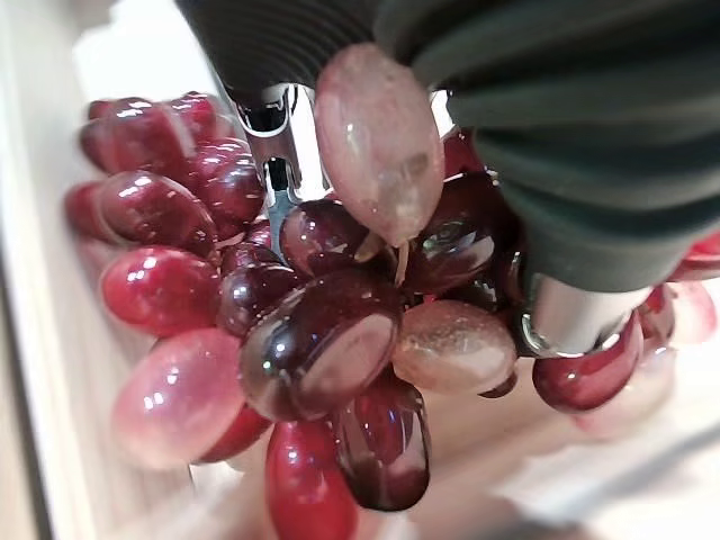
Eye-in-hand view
[request] Out of pixel <668, 412> and pixel <351, 388>, which is closer in? Use a full sentence.
[reply] Of the two, pixel <668, 412> and pixel <351, 388>, the one nearest the camera is pixel <351, 388>.
[request] Could you check which is nearer to the camera, pixel <412, 181> or pixel <667, 295>? Use a full sentence.
[reply] Comparing pixel <412, 181> and pixel <667, 295>, the smaller distance from the camera belongs to pixel <412, 181>.
[request] How far from the camera would you say pixel <420, 410> is? Use a full sentence.
[reply] Relative to the camera, pixel <420, 410> sits at a depth of 9 cm.
[request] Let me know the depth of pixel <308, 233>. Use a full sentence.
[reply] Along the camera's viewing axis, pixel <308, 233> is 8 cm out.
[request] Guess how far pixel <322, 137> is from the lens. Use a full sentence.
[reply] From the viewpoint of this photo, pixel <322, 137> is 7 cm away.
[request] Estimate, in the real 3D scene, the distance from pixel <668, 412> to pixel <308, 233>. Use a full sentence.
[reply] Pixel <668, 412> and pixel <308, 233> sit about 15 cm from each other.
